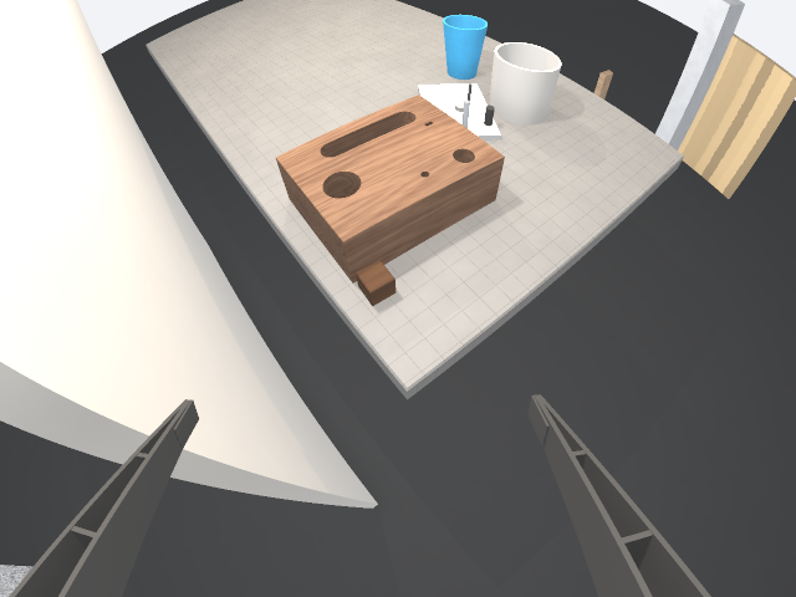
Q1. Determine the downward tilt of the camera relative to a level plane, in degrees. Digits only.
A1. 60

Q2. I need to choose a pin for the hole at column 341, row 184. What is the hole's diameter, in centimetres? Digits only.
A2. 3.7

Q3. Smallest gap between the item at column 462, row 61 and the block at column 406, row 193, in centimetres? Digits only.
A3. 16.2

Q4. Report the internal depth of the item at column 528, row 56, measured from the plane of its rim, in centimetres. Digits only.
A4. 8.6

